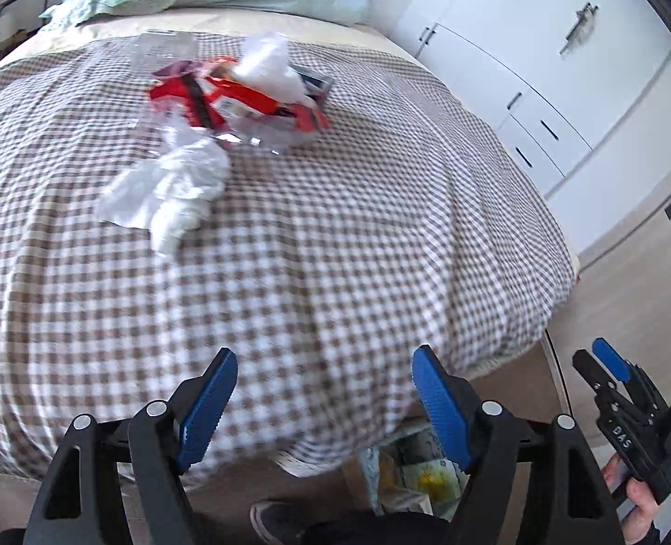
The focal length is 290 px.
Could you check which is nearer to the camera, the spot at (271, 148) or the checked blanket seen at (327, 253)?

the checked blanket seen at (327, 253)

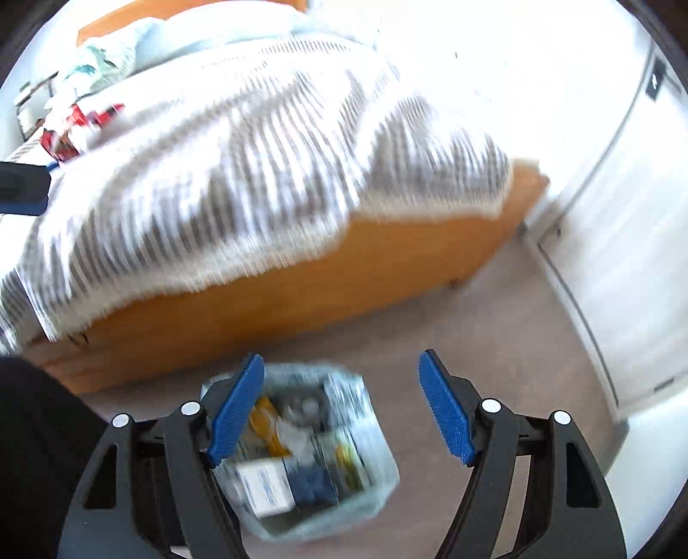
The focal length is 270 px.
Could you check which is nearer to the camera, the spot at (380, 210) or the spot at (477, 231)?

the spot at (380, 210)

